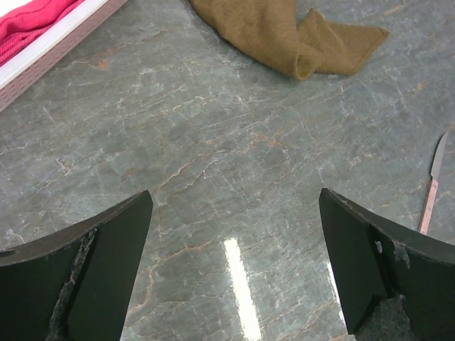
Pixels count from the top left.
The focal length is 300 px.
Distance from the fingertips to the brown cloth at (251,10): 359 mm.
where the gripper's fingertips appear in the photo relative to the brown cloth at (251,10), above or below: Below.
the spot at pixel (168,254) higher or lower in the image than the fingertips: Lower.
